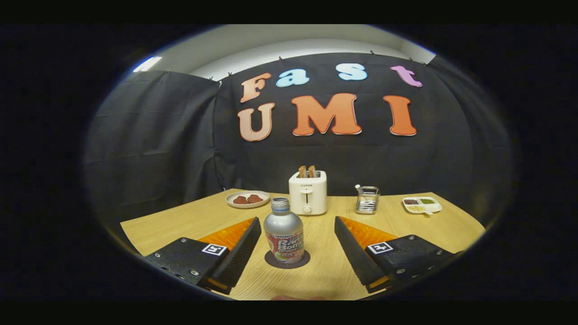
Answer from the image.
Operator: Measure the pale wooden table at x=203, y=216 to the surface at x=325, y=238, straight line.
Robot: 46.4 cm
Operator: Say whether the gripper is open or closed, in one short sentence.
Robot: The gripper is open.
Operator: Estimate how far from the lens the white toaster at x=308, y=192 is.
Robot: 49.3 cm
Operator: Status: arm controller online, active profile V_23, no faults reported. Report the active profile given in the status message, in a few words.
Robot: The profile is V_23
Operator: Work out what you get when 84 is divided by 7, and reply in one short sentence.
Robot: 84 divided by 7 is 12.
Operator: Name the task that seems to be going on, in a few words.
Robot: Picking up or placing a bottle
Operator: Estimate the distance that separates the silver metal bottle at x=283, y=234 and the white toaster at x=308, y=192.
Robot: 28.6 cm
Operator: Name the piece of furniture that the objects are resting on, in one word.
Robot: Table
